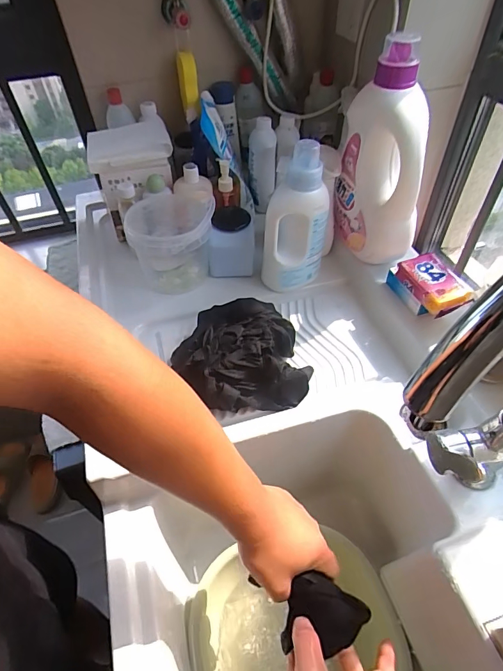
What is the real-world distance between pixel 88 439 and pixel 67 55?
0.86 m

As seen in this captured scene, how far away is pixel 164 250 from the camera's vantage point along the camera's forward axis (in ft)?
2.12

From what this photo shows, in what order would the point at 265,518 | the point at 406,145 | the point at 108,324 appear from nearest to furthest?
the point at 108,324 < the point at 265,518 < the point at 406,145

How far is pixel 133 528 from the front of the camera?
51.8cm

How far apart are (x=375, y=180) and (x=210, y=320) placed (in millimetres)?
341

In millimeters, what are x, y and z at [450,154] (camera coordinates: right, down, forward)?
(412, -374, 810)

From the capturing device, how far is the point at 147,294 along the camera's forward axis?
2.478 ft

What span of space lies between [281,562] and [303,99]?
0.92 meters

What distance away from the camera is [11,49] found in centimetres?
83.6

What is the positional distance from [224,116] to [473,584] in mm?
922

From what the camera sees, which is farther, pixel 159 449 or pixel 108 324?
pixel 159 449

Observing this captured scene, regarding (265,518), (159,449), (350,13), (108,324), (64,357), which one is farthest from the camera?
(350,13)

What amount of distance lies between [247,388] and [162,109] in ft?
2.40

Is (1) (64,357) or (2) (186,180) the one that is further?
(2) (186,180)

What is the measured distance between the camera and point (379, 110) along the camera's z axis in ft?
1.87

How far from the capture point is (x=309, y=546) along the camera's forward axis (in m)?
0.43

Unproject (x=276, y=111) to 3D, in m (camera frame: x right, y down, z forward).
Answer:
(0.055, -0.484, 0.846)

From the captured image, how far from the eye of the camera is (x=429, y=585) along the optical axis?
1.705ft

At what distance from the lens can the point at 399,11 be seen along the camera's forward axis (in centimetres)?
66.1

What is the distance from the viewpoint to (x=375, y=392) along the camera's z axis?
58.6 cm

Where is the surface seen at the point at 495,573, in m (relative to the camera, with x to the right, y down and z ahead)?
(0.247, 0.241, 0.396)

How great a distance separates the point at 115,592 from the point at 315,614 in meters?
0.24

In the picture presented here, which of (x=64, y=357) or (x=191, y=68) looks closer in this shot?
(x=64, y=357)
